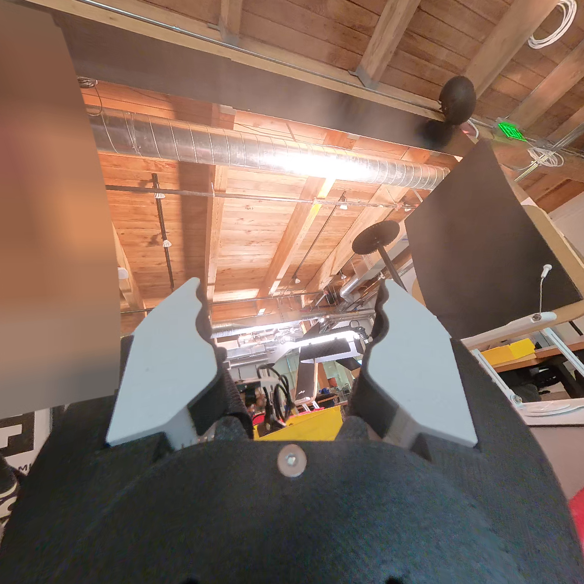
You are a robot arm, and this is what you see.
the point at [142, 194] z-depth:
282.9 cm
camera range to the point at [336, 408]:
58.7 cm
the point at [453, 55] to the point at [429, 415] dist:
368.6 cm
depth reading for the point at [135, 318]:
468.7 cm
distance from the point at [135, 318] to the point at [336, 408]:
514.8 cm
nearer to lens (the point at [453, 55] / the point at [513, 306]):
The point at [513, 306]
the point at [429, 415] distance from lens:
6.2 cm
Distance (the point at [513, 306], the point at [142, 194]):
339.2 cm
